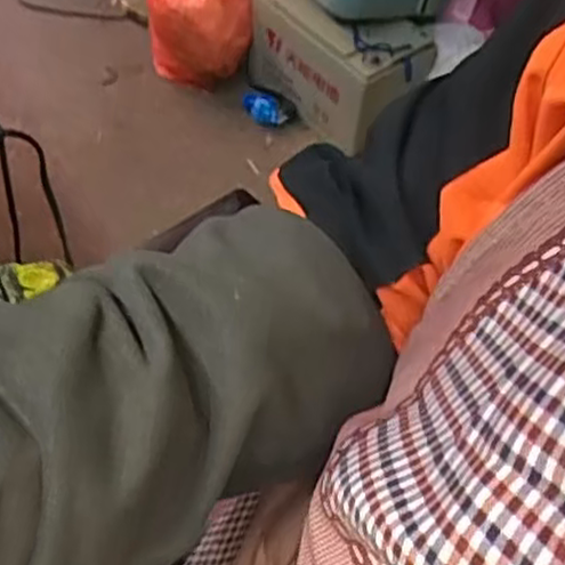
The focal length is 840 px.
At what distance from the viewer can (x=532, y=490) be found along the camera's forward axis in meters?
0.152

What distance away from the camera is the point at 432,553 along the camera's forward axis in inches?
6.48

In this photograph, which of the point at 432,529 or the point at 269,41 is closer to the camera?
the point at 432,529

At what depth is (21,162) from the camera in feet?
5.177

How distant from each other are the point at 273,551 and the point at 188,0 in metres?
1.455

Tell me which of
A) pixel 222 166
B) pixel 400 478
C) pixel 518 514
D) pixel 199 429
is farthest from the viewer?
pixel 222 166

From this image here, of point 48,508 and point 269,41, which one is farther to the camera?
point 269,41

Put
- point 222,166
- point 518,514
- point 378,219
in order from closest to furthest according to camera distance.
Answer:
point 518,514 < point 378,219 < point 222,166

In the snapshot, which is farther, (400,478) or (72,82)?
(72,82)

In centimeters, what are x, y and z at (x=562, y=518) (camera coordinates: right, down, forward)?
(4.6, 3.9, 14.2)

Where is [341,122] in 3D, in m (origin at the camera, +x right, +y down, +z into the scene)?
(0.114, -0.310, 1.622)

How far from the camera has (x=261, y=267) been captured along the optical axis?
303 millimetres

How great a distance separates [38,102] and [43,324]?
1.541m

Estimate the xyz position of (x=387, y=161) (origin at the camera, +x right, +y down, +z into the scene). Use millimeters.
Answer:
(40, -47, 326)

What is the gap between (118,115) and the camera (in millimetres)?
1670

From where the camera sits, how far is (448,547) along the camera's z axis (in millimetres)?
162

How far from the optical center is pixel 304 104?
162.8 centimetres

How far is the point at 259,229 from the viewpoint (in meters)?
0.329

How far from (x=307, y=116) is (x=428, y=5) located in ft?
0.984

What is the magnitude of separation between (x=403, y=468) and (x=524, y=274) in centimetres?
6.3

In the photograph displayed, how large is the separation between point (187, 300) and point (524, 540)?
0.156m

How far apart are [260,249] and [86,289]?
0.075 meters

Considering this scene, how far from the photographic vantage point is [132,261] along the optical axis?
0.277 m
